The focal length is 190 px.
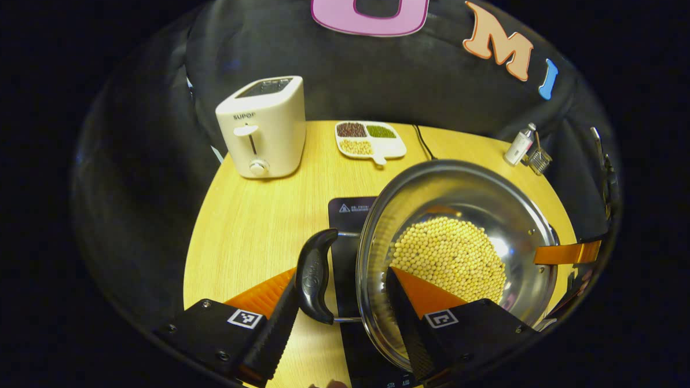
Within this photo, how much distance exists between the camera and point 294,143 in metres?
0.277

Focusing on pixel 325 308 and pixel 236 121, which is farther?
pixel 236 121

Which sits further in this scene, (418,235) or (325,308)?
(418,235)

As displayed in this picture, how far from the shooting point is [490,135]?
515 mm

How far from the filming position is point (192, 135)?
350mm

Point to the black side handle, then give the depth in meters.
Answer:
(316,274), 0.109 meters

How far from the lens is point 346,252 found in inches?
7.39

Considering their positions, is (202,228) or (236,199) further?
(236,199)

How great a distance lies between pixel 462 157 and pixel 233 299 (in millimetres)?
534

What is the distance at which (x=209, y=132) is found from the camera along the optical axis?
15.78 inches

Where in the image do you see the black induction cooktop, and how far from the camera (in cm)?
(350, 213), 22.0 cm

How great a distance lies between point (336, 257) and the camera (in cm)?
18.3

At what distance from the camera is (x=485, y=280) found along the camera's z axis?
0.536 feet

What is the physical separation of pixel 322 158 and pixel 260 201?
0.151 m

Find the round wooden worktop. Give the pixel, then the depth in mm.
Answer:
(252, 225), 239 mm

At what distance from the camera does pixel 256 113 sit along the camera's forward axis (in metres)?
0.197

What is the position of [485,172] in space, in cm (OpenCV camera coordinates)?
(17.8, -3.0, 18.4)

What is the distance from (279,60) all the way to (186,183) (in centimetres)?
43.4

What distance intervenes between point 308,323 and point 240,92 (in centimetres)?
39.6

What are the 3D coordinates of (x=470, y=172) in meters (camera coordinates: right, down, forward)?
(0.151, -0.029, 0.184)
